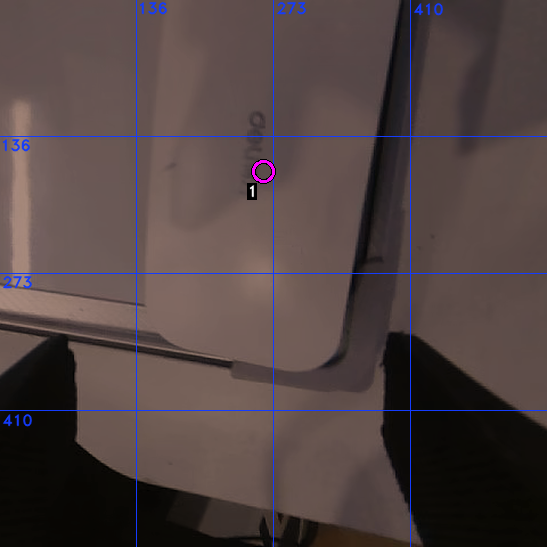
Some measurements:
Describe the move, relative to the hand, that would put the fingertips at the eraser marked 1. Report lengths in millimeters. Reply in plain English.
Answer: 12mm right, 29mm up and 52mm forward to reach the eraser marked 1.
